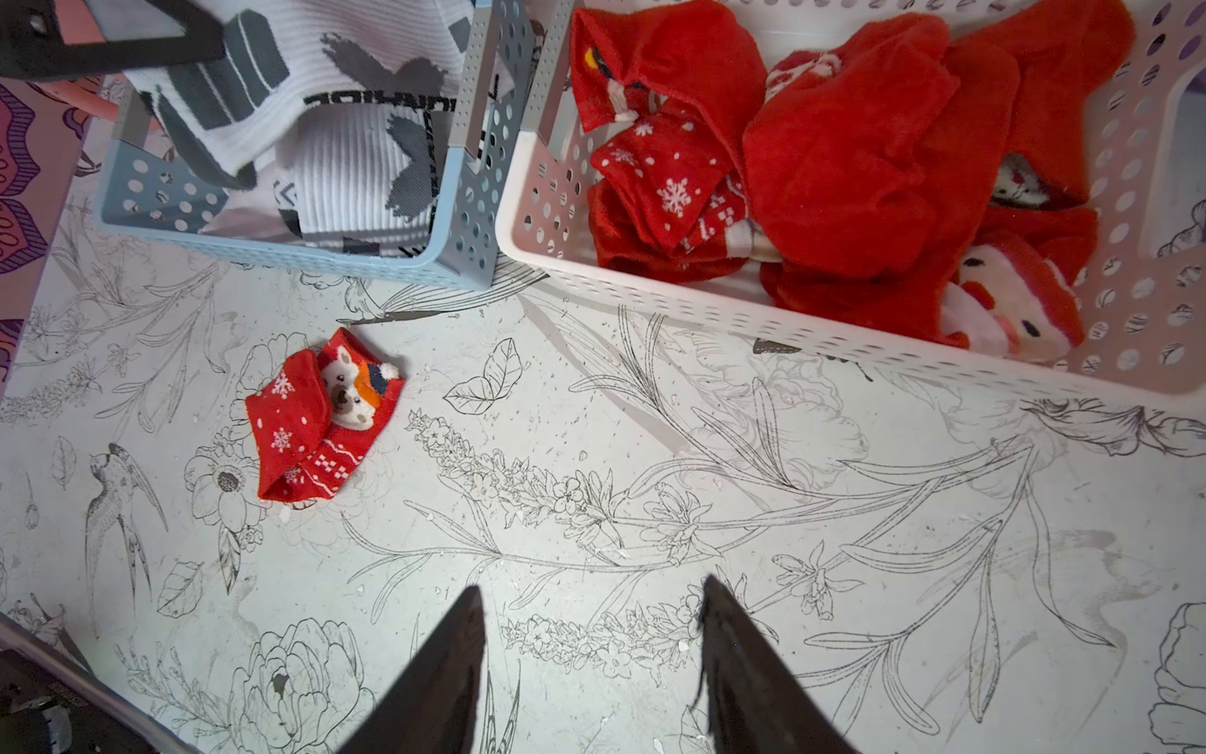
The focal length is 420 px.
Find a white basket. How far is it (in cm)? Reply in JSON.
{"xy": [546, 239], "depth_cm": 25.5}
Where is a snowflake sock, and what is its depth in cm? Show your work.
Pixel: (320, 415)
Opposite edges: (267, 385), (362, 459)
Apparent span = sqrt((362 - 267)**2 + (459 - 385)**2) = 120 px
True span ~ 9.0 cm
Distance = focal length * true span / apparent span = 420 * 9.0 / 120 = 31.5 cm
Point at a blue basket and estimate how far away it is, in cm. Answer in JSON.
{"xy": [157, 202], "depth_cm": 33.0}
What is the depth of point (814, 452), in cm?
24.9
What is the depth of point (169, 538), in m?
0.36
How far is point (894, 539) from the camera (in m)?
0.23
